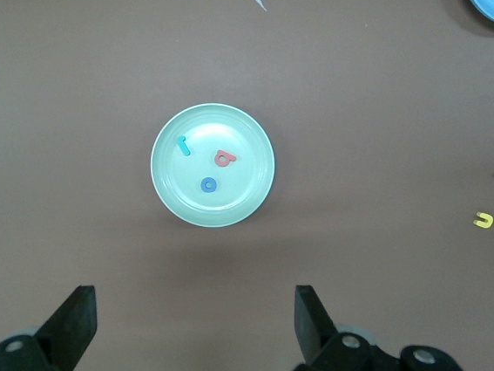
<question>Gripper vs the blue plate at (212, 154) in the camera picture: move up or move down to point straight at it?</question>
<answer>up</answer>
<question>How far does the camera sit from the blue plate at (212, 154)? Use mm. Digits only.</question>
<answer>553</answer>
